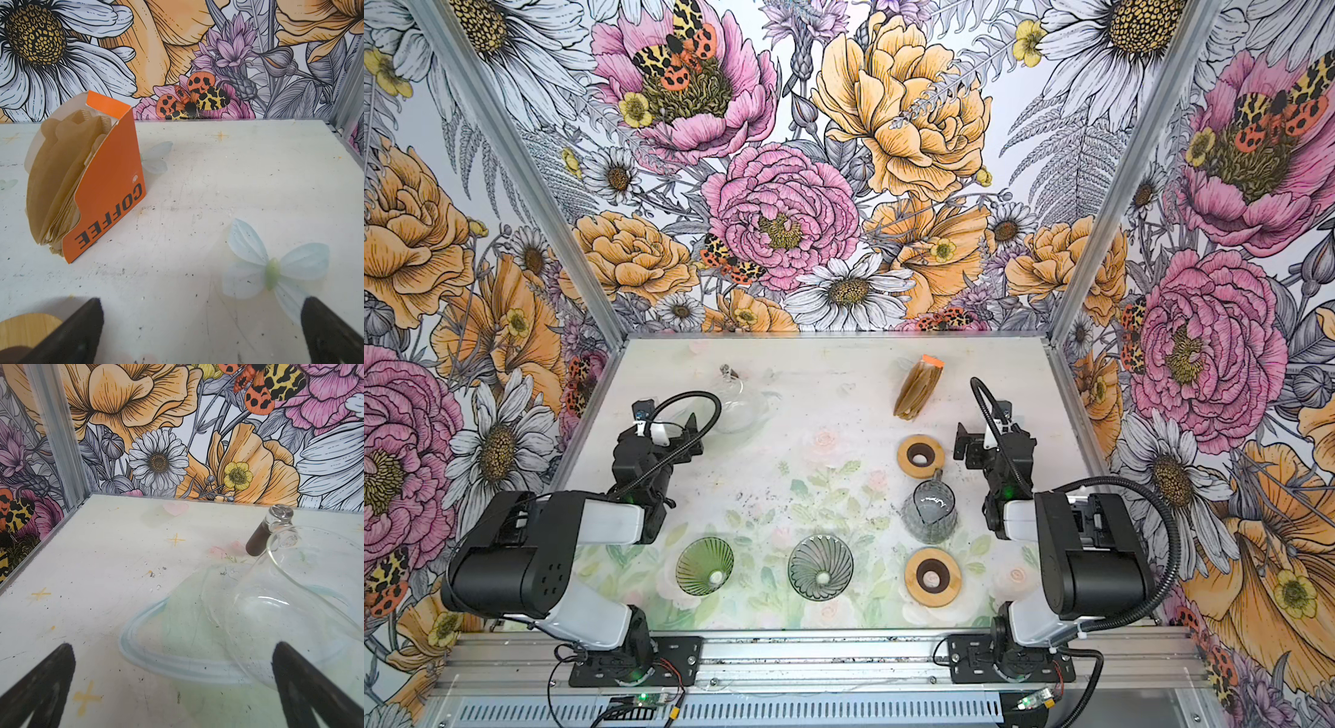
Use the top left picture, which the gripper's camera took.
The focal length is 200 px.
Operator: For a straight-on approach to the orange holder at (112, 188), what lateral and vertical repositioning does the gripper need first?
Robot: left 8.6 centimetres, then up 0.0 centimetres
Operator: How far away does the orange holder at (112, 188) sit from the point where this was shot?
Robot: 20.0 centimetres
